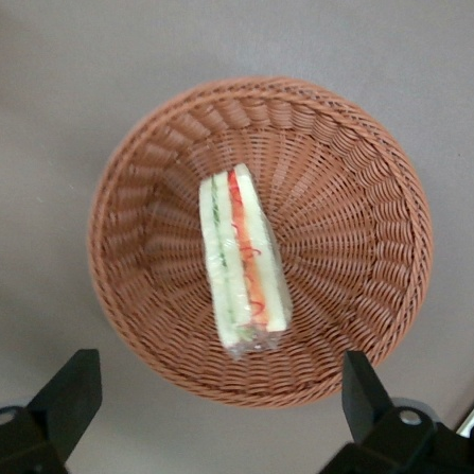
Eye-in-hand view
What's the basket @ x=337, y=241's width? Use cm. ~29.0 cm
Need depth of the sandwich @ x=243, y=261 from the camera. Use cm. ~30.6 cm
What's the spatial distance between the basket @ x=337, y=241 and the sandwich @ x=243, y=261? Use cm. ~11.8 cm
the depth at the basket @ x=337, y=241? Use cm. ~38.5 cm
